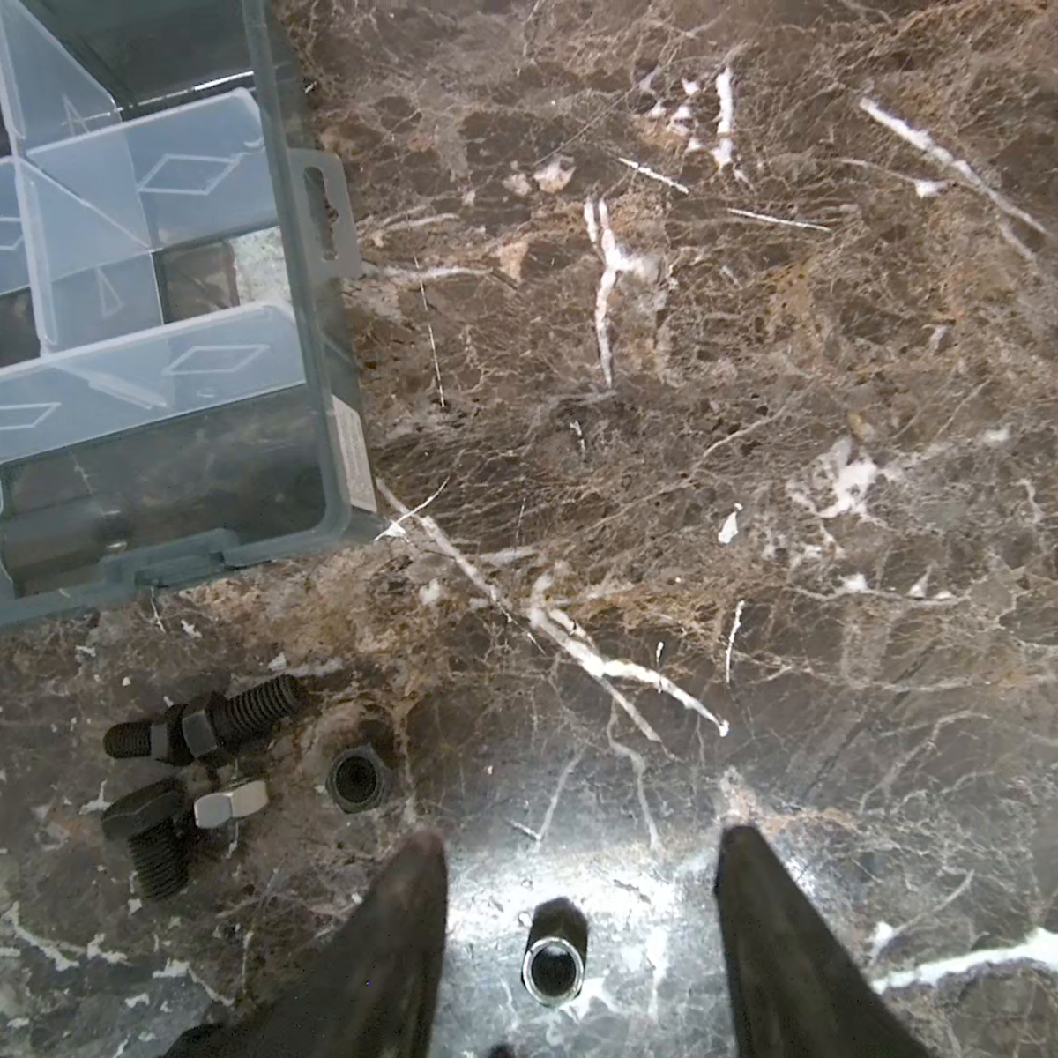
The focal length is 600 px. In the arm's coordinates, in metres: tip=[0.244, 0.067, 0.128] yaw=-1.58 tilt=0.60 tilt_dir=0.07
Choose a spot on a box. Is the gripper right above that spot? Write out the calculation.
Box: at (324, 365)
Where the gripper would land: (603, 724)
Offset right in the picture ≈ -0.086 m
Offset up in the picture ≈ 0.107 m
Picture right, in the arm's axes = (cos(yaw), sin(yaw)) = (cos(-1.58), sin(-1.58)) = (-0.009, -1.000)
Picture up, in the arm's axes = (-sin(yaw), cos(yaw)) = (1.000, -0.009)
Move = offset right × picture right + offset up × picture up = -0.086 × (-0.009, -1.000) + 0.107 × (1.000, -0.009) = (0.108, 0.085) m
Target = tip + move = (0.244, 0.067) + (0.108, 0.085) = (0.352, 0.152) m
Length of the move = √(0.108² + 0.085²) = 0.137 m
Lined up (within 0.02 m)? 0.137 ≥ 0.02, so no
